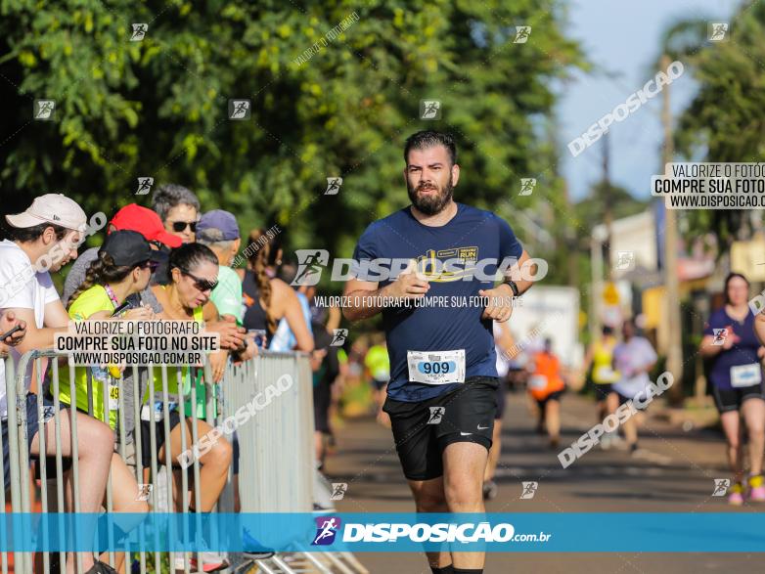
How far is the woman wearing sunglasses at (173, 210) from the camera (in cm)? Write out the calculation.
Opposite edges: (183, 186), (183, 242)
Physical size ≈ 33.0 cm
Apparent size = 242 - 186 = 56 px
Focal length ≈ 1500 px
Depth = focal length × physical size / apparent size = 1500 × 33.0 / 56 = 883.9 cm
